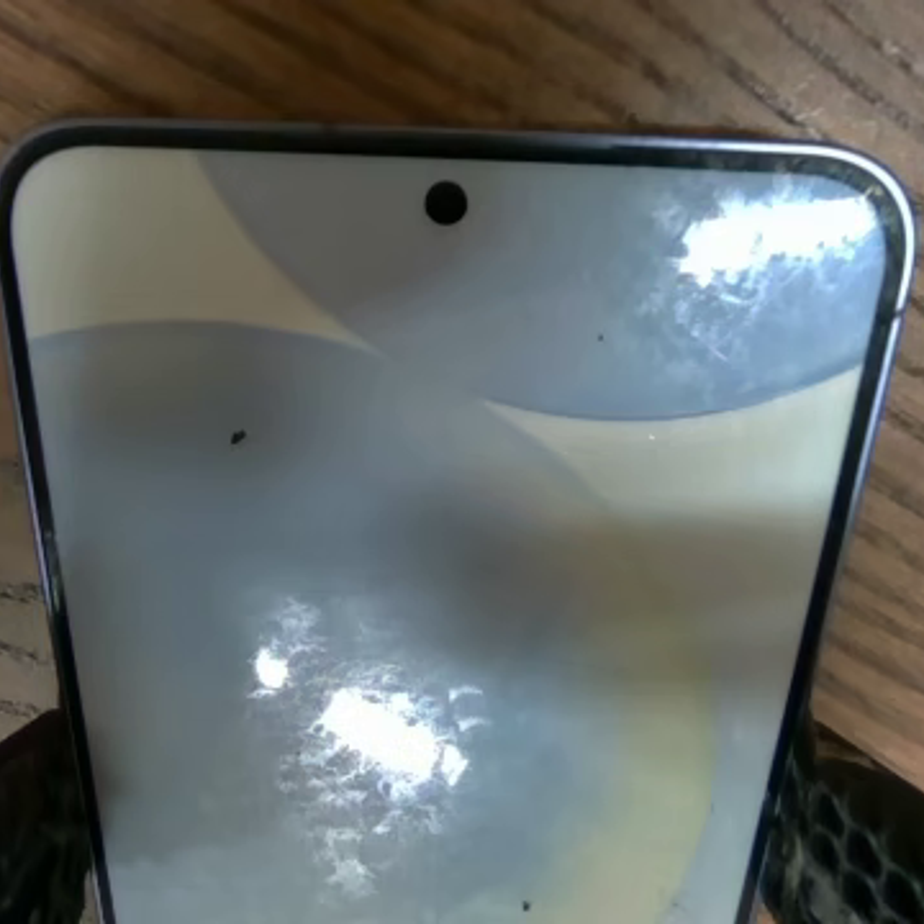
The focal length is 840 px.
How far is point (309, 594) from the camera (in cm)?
7.6
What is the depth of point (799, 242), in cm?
6.6
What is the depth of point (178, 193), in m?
0.065
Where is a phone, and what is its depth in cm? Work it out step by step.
Pixel: (445, 514)
Edges: (37, 522), (850, 522)
Size in pixels = 850 − 37 = 813 px
Physical size ≈ 7.3 cm
Distance from the camera = focal length × physical size ÷ size in pixels = 840 × 7.3 ÷ 813 = 7.5 cm
